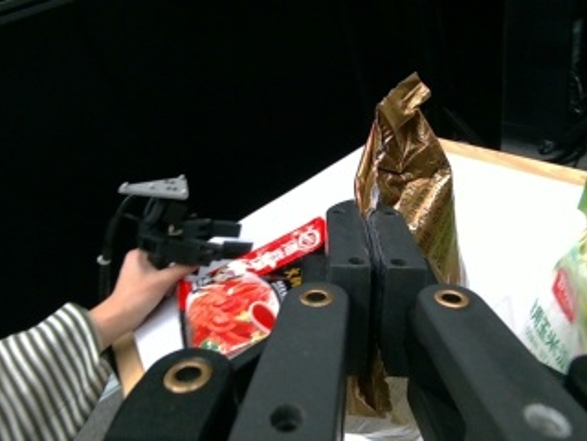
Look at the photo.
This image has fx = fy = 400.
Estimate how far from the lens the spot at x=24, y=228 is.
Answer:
110.7 cm
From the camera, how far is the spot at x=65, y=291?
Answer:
120.8 cm
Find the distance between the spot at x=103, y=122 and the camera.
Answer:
111.5 cm
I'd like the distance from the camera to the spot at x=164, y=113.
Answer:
118.4 cm
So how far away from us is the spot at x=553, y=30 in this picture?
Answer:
131.1 cm
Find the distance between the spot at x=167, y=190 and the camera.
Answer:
47.8 cm
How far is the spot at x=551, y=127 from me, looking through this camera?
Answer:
151.8 cm
